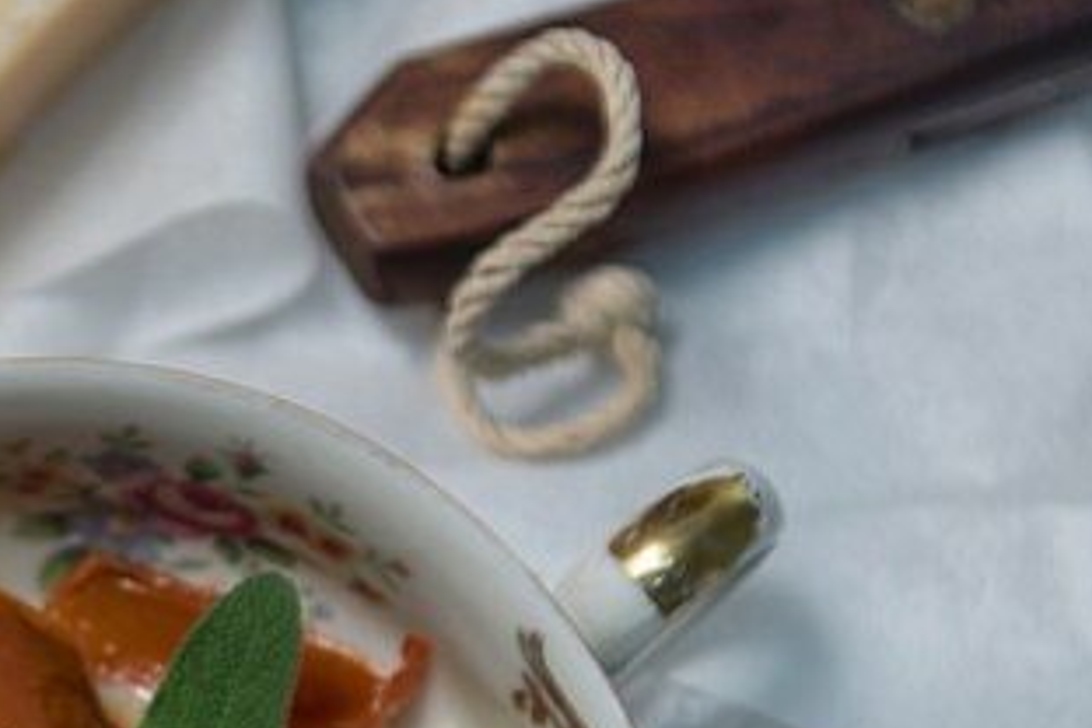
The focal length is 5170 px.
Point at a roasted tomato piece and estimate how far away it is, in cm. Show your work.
Position in the image: (166, 614)
Edge pixels: (54, 593), (393, 719)
Size in the image = sqrt((393 - 54)^2 + (719 - 593)^2) = 362 px
Actual size ≈ 3.1 cm
Depth = focal length * actual size / size in the image = 5170 * 3.1 / 362 = 44.3 cm
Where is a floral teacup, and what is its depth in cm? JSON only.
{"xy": [40, 519], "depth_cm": 45.9}
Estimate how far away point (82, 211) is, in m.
0.482
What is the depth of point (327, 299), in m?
0.485
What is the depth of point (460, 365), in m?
0.479
